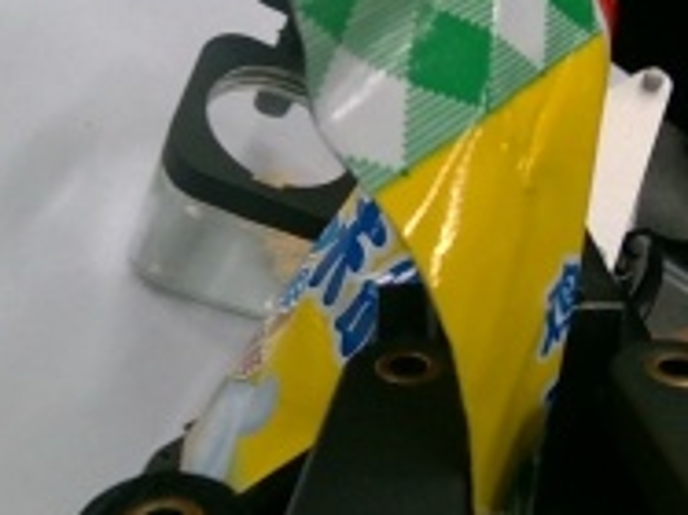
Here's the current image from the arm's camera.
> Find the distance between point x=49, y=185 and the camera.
Depth: 338mm.
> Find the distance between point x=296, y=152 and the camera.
Depth: 402mm.
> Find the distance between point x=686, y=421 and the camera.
Depth: 65mm.
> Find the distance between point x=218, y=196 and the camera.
Depth: 276mm.
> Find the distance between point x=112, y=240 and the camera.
Depth: 336mm.
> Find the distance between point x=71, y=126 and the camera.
Depth: 357mm.
